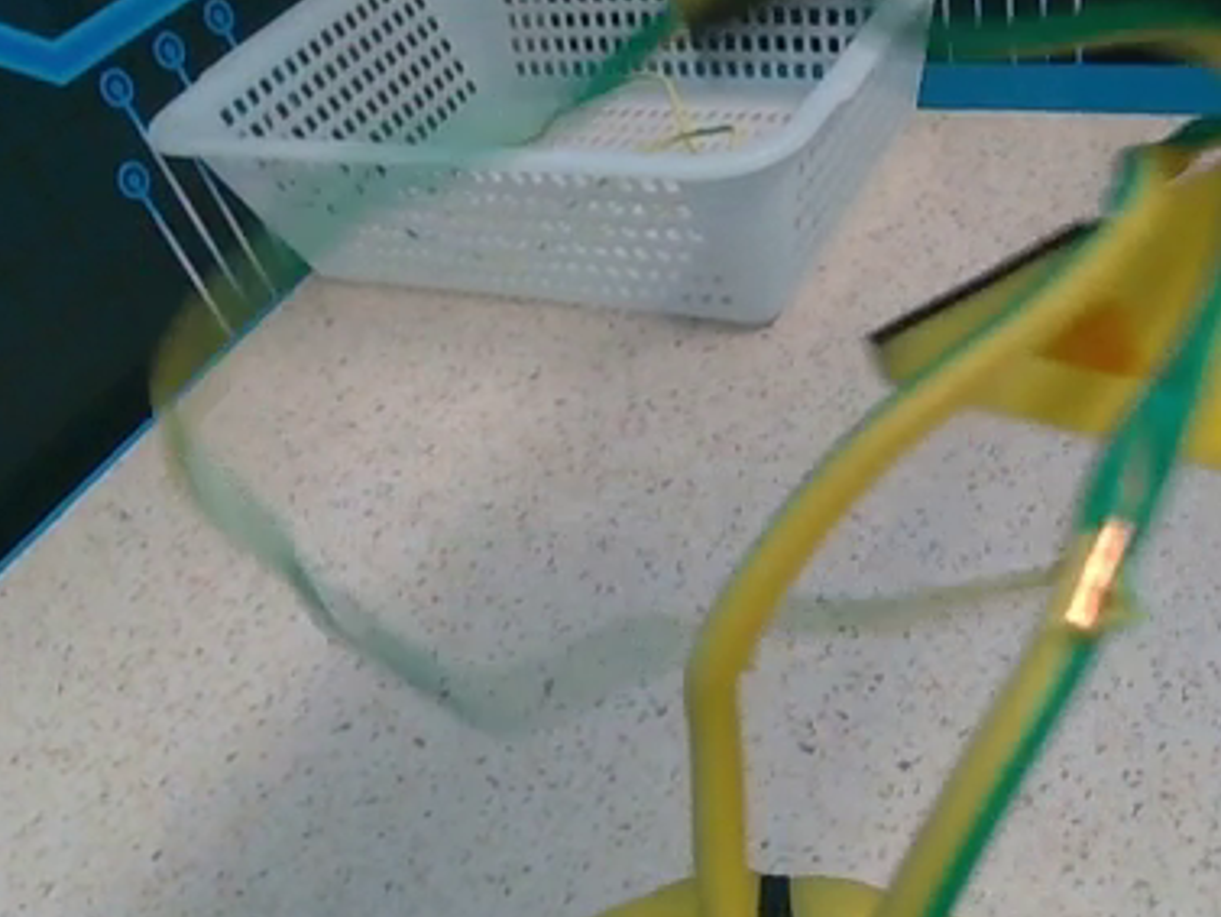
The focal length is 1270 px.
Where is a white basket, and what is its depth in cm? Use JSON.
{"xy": [461, 30], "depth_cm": 75.0}
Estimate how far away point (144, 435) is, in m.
0.599
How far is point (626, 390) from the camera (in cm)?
54.7
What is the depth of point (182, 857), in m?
0.412
